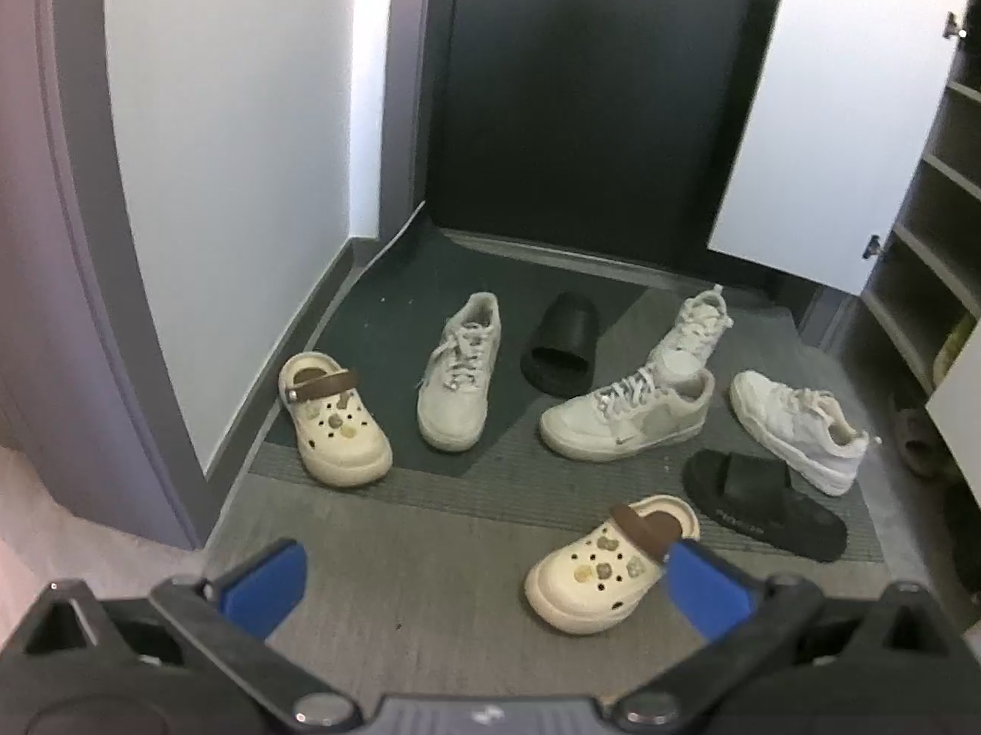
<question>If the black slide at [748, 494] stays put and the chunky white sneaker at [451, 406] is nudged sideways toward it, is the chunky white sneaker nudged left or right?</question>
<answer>right</answer>
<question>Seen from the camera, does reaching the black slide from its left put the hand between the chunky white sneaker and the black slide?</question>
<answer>yes</answer>
